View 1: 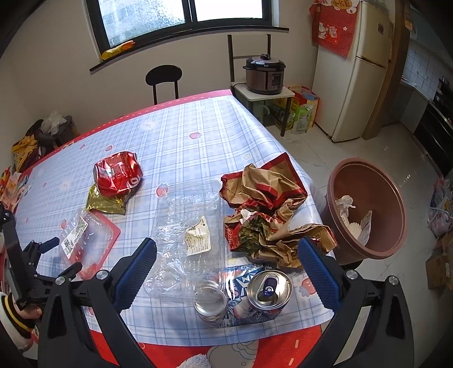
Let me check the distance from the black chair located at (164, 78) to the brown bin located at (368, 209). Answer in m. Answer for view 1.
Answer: about 1.142 m
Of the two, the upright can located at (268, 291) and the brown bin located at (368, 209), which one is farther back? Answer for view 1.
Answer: the brown bin
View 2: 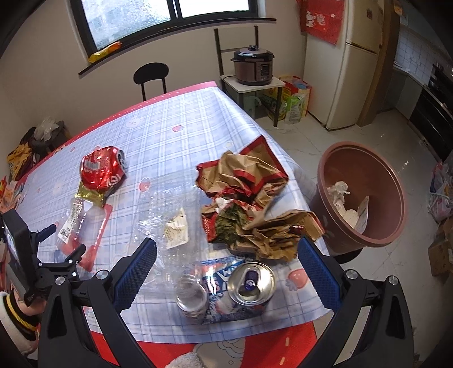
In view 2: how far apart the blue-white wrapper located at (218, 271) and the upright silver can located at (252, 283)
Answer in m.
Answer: about 0.050 m
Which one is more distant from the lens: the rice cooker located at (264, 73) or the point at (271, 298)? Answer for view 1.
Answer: the rice cooker located at (264, 73)
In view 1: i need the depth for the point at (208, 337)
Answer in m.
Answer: about 0.169 m
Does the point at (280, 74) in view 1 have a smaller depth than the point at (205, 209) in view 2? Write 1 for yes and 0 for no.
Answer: 0
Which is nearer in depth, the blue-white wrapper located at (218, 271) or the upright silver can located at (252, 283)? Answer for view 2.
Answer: the upright silver can
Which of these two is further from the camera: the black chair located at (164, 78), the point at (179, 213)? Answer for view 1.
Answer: the black chair located at (164, 78)
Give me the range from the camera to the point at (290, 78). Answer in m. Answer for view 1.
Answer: about 1.358 m
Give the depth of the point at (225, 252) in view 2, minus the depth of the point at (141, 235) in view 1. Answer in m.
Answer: -0.047 m
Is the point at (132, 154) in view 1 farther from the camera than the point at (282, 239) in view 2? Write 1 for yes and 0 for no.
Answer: 1
